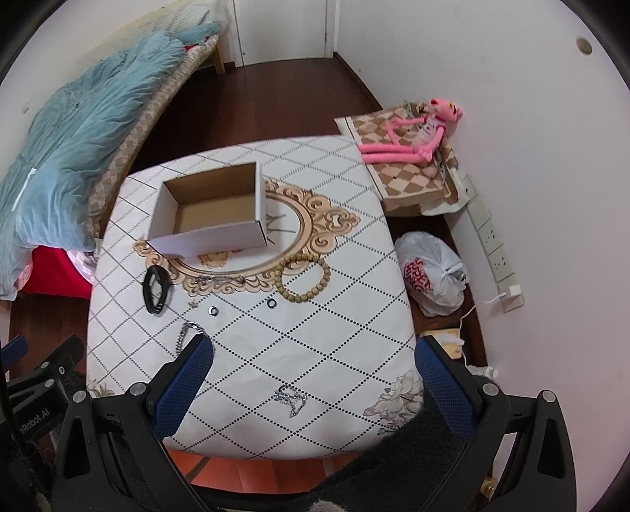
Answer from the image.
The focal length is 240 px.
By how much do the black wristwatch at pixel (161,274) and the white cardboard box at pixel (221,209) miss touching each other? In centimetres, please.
1.8

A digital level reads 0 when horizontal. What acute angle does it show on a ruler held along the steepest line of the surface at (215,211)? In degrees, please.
1

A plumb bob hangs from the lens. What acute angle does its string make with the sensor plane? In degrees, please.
64

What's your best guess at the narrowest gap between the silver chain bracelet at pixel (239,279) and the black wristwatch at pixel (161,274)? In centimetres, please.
3.5

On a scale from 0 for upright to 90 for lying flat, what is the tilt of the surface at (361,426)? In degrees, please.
90

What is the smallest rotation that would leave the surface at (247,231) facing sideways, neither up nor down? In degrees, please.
1

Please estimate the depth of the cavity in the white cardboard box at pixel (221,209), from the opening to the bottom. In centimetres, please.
7.1

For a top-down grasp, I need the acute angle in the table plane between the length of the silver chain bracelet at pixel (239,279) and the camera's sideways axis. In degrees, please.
2

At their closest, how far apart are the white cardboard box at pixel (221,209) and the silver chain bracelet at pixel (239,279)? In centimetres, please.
3.3

